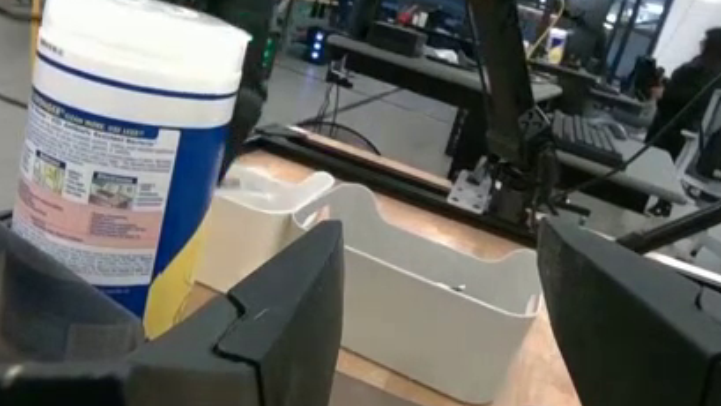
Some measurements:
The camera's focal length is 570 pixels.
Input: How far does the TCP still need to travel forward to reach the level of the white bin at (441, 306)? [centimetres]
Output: Approximately 22.8 cm.
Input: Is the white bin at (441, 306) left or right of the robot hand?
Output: Right.
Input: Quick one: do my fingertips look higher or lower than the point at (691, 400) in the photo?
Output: Higher.
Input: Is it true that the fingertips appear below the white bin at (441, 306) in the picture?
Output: No.
